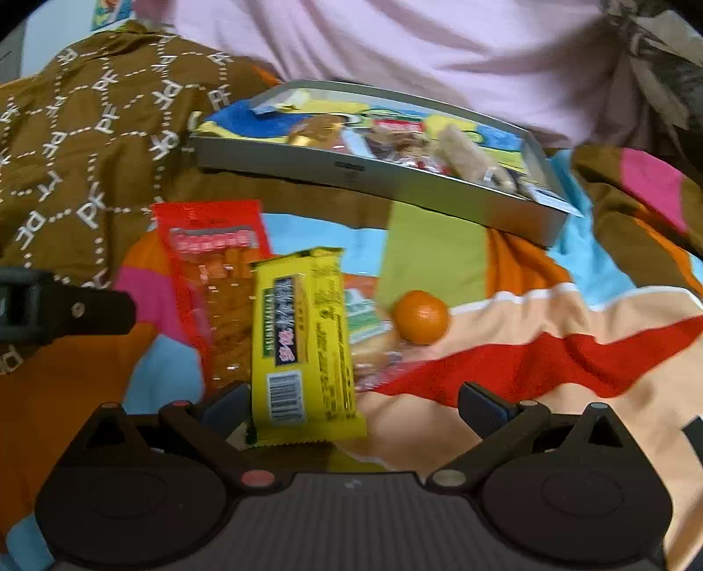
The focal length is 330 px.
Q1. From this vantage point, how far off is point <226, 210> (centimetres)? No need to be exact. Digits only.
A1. 21

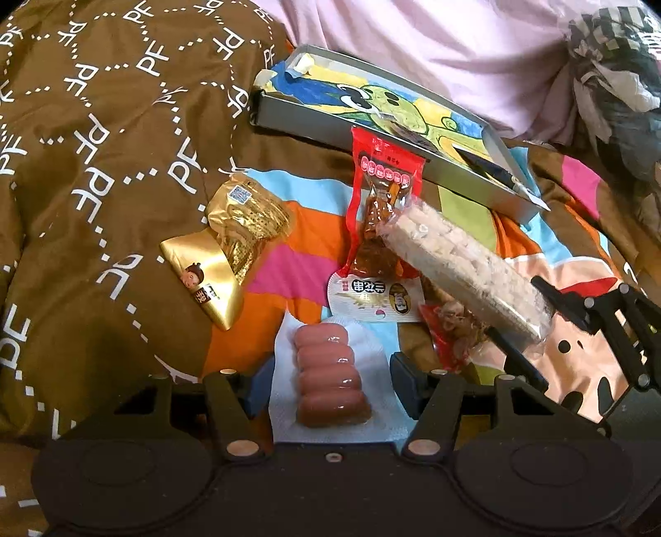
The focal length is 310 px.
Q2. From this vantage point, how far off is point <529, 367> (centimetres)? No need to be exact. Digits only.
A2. 15

